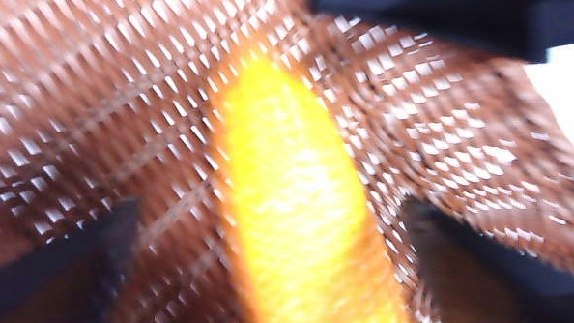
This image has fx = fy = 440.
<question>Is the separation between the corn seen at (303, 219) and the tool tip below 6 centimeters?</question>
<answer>yes</answer>
